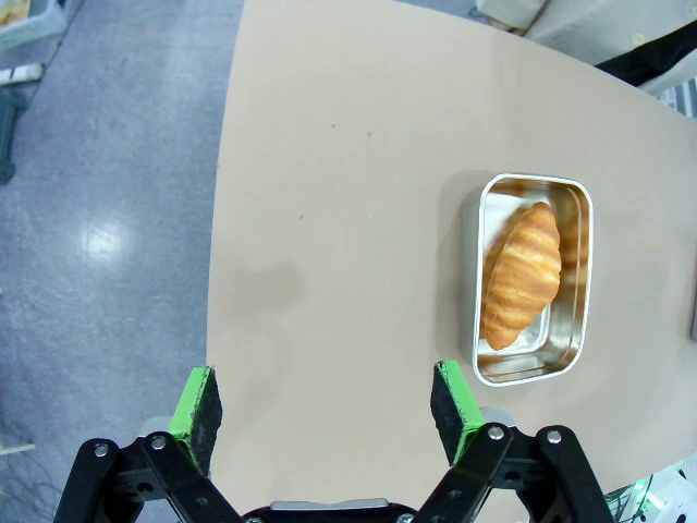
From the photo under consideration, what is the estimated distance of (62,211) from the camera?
1093mm

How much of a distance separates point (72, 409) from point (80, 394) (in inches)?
3.41

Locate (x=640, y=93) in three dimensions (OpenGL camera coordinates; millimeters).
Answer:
(383, 227, -379)

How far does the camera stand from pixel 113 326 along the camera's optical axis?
1162mm

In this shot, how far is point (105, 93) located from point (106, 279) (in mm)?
634

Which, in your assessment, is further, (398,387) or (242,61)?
(398,387)

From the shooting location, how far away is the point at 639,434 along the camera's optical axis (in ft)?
1.477

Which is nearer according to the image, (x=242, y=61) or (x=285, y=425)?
(x=242, y=61)

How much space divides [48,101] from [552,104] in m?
1.520

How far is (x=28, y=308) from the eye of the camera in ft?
3.633

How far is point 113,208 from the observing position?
1.122 m

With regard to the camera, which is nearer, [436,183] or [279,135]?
[279,135]

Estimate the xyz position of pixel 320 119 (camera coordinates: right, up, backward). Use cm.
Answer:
(-2.4, 13.0, -33.2)

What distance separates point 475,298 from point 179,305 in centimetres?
106.5

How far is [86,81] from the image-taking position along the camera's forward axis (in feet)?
3.450

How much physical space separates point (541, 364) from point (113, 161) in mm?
1292

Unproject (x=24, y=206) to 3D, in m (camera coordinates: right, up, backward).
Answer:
(-1.158, 0.217, -1.064)

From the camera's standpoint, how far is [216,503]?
72 mm

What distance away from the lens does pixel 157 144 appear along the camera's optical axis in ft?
3.677

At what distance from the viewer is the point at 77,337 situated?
114.8 cm

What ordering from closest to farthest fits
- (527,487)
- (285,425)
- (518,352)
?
(527,487)
(285,425)
(518,352)

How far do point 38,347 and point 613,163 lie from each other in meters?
1.697

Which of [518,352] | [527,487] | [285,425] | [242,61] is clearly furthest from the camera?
[518,352]
